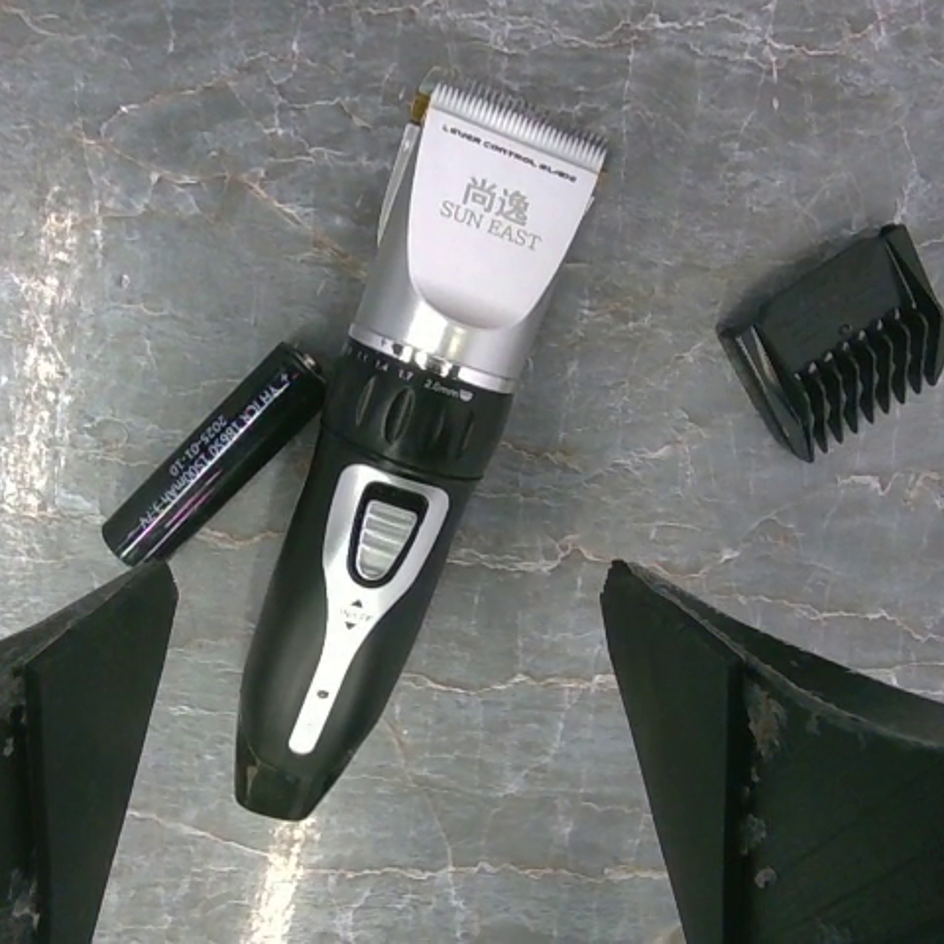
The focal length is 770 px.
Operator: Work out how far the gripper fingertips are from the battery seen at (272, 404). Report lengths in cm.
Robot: About 5.5 cm.
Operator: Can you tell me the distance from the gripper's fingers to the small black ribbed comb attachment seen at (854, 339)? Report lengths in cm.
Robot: Distance is 13.7 cm.
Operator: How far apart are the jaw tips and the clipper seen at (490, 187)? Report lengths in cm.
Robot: I estimate 8.2 cm.
